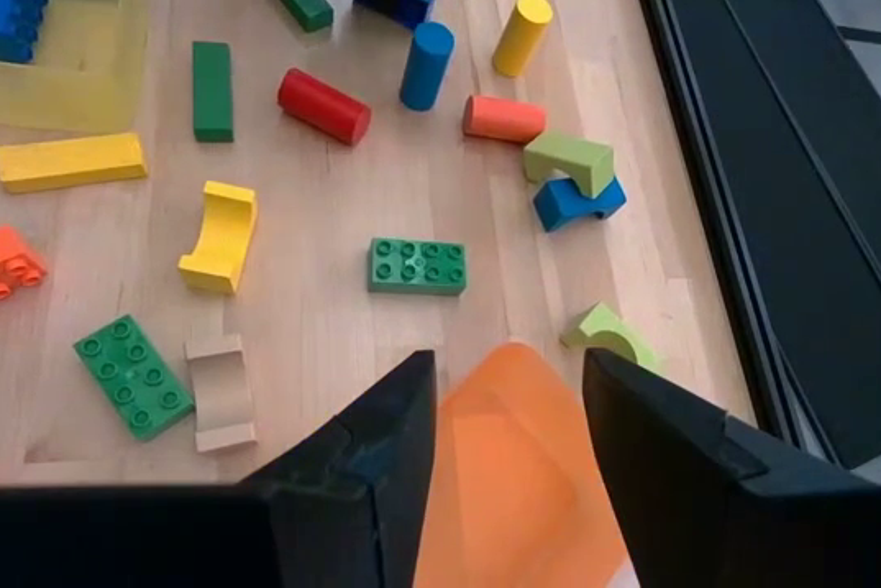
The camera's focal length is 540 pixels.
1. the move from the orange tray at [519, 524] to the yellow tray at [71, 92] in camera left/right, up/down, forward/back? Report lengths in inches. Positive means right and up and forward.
[-11.6, +11.0, +0.5]
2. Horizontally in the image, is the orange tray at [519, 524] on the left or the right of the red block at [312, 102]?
right
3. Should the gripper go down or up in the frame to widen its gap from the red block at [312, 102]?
down
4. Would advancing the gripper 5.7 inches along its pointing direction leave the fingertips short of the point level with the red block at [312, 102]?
yes
